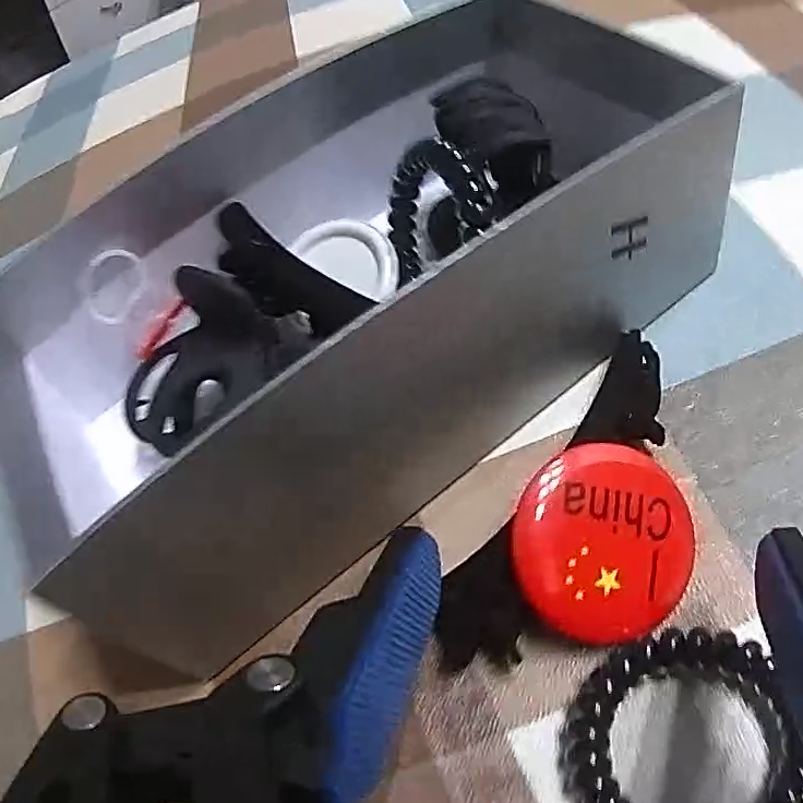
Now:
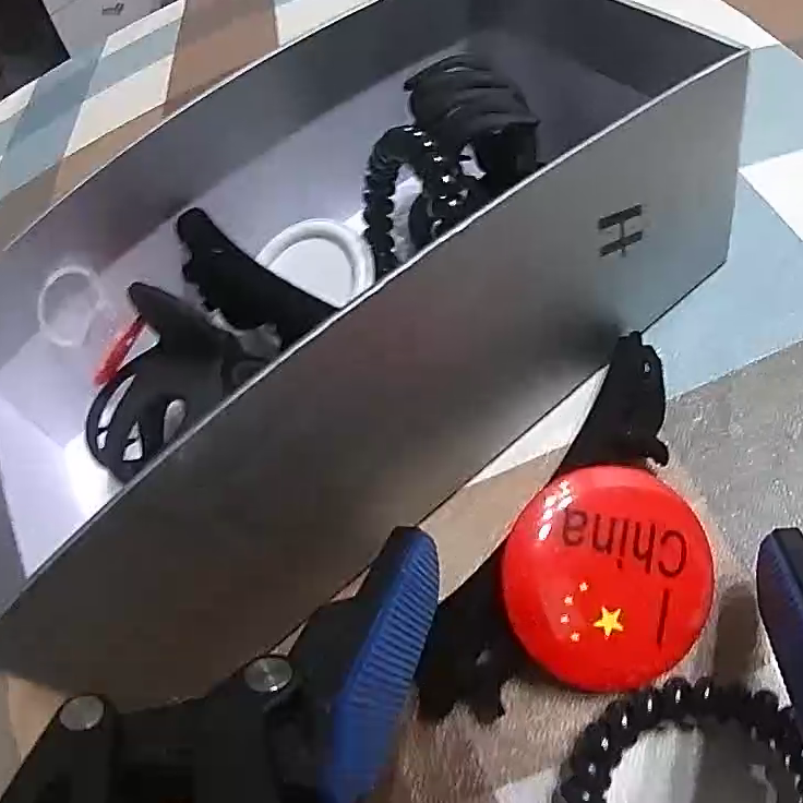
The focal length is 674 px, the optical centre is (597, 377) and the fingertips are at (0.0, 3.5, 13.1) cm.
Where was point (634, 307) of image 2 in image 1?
[634, 307]
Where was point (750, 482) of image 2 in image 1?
[734, 462]
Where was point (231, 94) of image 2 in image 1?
[273, 102]
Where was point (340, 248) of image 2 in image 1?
[367, 245]
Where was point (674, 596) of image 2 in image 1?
[662, 557]
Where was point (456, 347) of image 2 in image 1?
[481, 336]
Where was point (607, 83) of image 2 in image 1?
[614, 107]
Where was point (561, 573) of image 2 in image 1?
[565, 538]
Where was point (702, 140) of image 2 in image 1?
[700, 163]
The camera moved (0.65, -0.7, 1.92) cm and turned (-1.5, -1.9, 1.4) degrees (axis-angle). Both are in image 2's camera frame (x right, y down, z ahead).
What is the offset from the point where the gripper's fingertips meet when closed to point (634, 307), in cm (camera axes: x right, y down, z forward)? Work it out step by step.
Match in image 1: (634, 307)
Lens distortion: small
Corrected for the turn = (634, 307) rotated by (1.5, 1.9, -1.4) degrees = (655, 288)
Disparity in x = 655 − 634 = 21 px
Pixels from centre = 655 − 597 = 58 px
Depth = (focal length × move right − pixels from centre × move ahead) / disparity = (674 × 0.65 − 58 × 1.92) / 21 = (438.1 − 111.36) / 21 = 326.74 / 21 = 15.6 cm
Right of the camera = (x − centre x) × depth / focal length = (634 − 597) × 15.6 / 674 = 0.9 cm
Down from the camera = (y − centre y) × depth / focal length = (307 − 377) × 15.6 / 674 = -1.6 cm
Offset = (right, down, depth) − fingertips = (0.9, -1.6, 15.6) − (0.0, 3.5, 13.1) = (0.9, -5.1, 2.5) cm
Between the fingers? no
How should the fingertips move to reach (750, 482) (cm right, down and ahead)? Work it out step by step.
Match in image 1: (734, 462)
Lens distortion: small
Corrected for the turn = (734, 462) rotated by (1.5, 1.9, -1.4) degrees = (759, 441)
Disparity in y = 441 − 482 = -41 px
Pixels from centre = 441 − 377 = 64 px
Depth = (focal length × move down − pixels from centre × move ahead) / disparity = (674 × (-0.7) − 64 × 1.92) / (-41) = (-471.8 − 122.88) / (-41) = -594.68 / (-41) = 14.5 cm
Right of the camera = (x − centre x) × depth / focal length = (750 − 597) × 14.5 / 674 = 3.3 cm
Down from the camera = (y − centre y) × depth / focal length = (482 − 377) × 14.5 / 674 = 2.3 cm
Offset = (right, down, depth) − fingertips = (3.3, 2.3, 14.5) − (0.0, 3.5, 13.1) = (3.3, -1.2, 1.4) cm
Between the fingers? no
